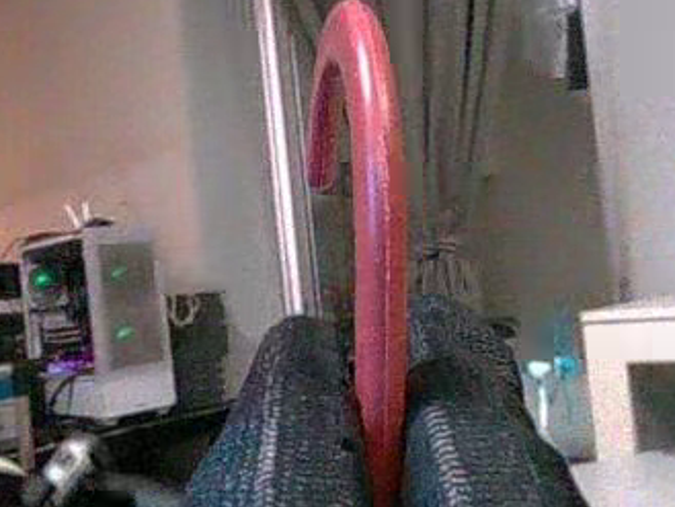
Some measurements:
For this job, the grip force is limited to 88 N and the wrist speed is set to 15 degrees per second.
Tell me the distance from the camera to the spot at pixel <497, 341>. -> It's roughly 3.2 inches from the lens.
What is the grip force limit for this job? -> The grip force limit for this job is 88 N.
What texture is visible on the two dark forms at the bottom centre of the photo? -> Ribbed, knit-like texture
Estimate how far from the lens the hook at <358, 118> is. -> I'd estimate 3.0 inches.
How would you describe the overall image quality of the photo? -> The image is grainy and soft, with little fine detail.
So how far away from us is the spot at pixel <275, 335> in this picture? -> Its depth is about 3.2 inches.
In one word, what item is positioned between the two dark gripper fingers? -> Hook
